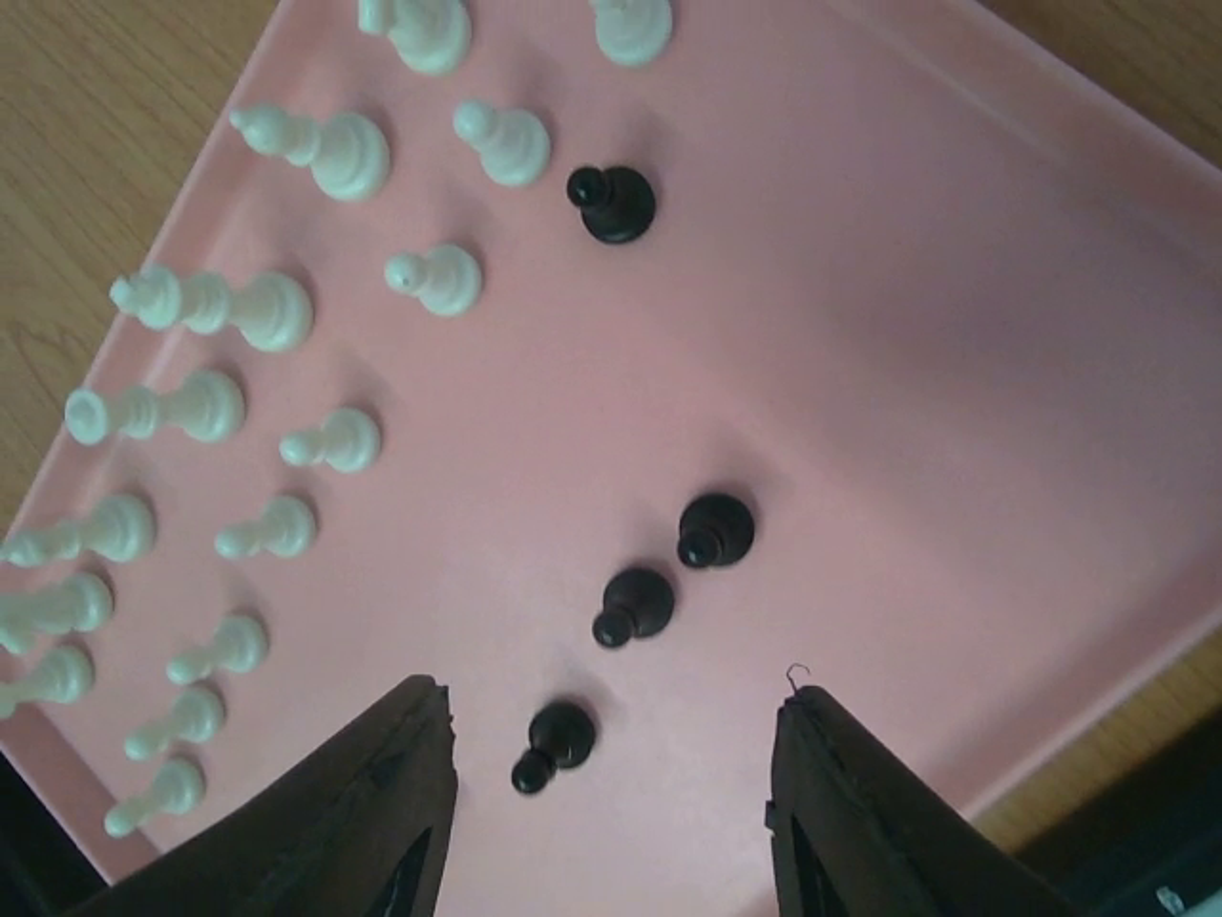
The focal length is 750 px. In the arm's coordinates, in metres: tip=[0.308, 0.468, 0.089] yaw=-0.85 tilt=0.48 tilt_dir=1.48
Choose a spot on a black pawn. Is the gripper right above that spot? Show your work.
Black pawn: at (617, 201)
Where the gripper would land: (730, 584)
Offset right in the image ≈ -0.022 m
Offset up in the image ≈ 0.078 m
Image right, in the arm's axes = (cos(yaw), sin(yaw)) = (cos(-0.85), sin(-0.85)) = (0.660, -0.751)
Image up, in the arm's axes = (-sin(yaw), cos(yaw)) = (0.751, 0.660)
Move = offset right × image right + offset up × image up = -0.022 × (0.660, -0.751) + 0.078 × (0.751, 0.660) = (0.044, 0.068) m
Goal = tip + move = (0.308, 0.468) + (0.044, 0.068) = (0.352, 0.536) m
Distance to move = √(0.044² + 0.068²) = 0.081 m
Lined up (within 0.02 m)? 0.081 ≥ 0.02, so no
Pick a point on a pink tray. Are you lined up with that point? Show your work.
Pink tray: at (913, 314)
Where the gripper would land: (730, 584)
Offset right in the image ≈ 0.033 m
Offset up in the image ≈ 0.056 m
Image right, in the arm's axes = (cos(yaw), sin(yaw)) = (cos(-0.85), sin(-0.85)) = (0.660, -0.751)
Image up, in the arm's axes = (-sin(yaw), cos(yaw)) = (0.751, 0.660)
Move = offset right × image right + offset up × image up = 0.033 × (0.660, -0.751) + 0.056 × (0.751, 0.660) = (0.064, 0.012) m
Goal = tip + move = (0.308, 0.468) + (0.064, 0.012) = (0.372, 0.480) m
Distance to move = √(0.064² + 0.012²) = 0.065 m
Lined up (within 0.02 m)? 0.065 ≥ 0.02, so no
